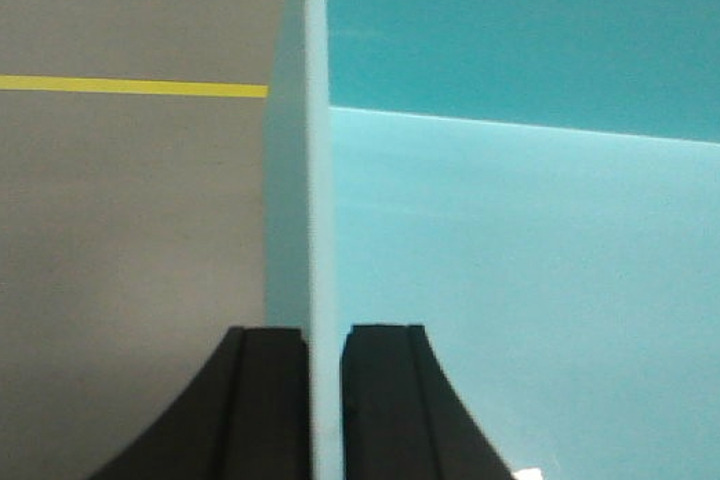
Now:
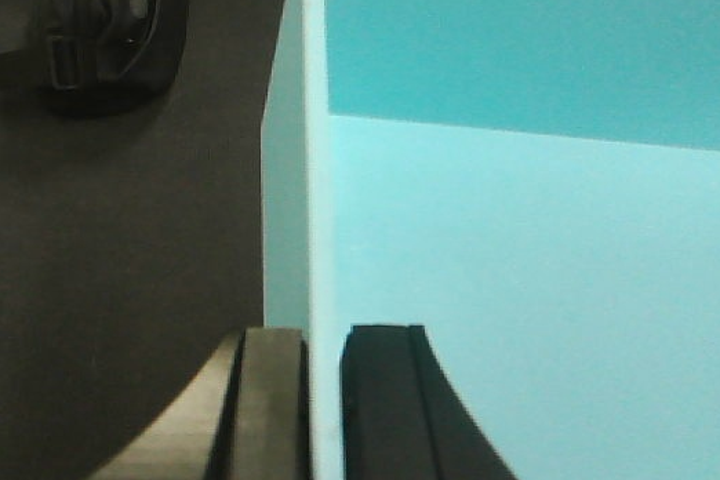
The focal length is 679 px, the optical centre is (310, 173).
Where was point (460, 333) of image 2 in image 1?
[463, 266]
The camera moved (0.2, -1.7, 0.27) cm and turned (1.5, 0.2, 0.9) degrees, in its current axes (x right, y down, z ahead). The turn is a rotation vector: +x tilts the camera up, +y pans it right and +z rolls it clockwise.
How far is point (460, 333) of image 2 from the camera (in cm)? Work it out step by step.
Same point in image 1: (463, 266)
Lens distortion: small
Corrected for the turn = (463, 266) rotated by (-1.5, -0.2, -0.9) degrees = (463, 282)
Parallax in y = 282 - 333 = -51 px
Pixels from centre = 282 - 173 = 109 px
Depth = (focal length * move down - pixels from centre * move ahead) / parallax = (679 * (-1.7) - 109 * 0.27) / (-51) = (-1154.3 - 29.43) / (-51) = -1183.73 / (-51) = 23.2 cm
